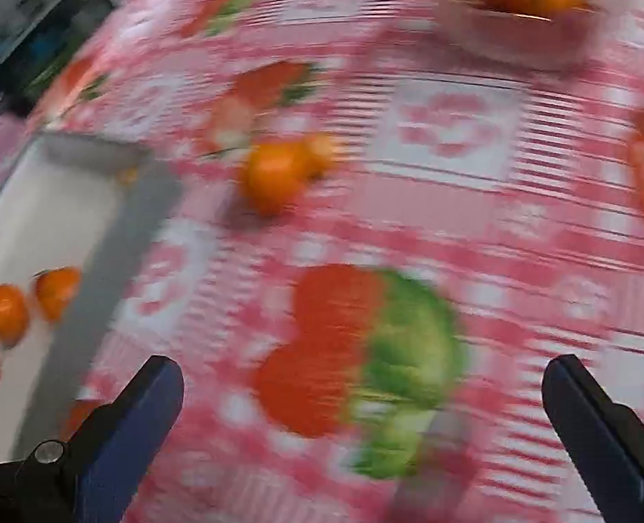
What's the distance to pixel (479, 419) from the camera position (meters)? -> 0.138 m
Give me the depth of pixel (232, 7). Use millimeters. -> 342 mm
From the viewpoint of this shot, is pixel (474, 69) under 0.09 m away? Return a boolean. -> false
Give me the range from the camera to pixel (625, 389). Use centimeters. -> 12.0 cm
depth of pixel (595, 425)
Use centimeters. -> 7.3 cm
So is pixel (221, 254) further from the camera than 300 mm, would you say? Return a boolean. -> false
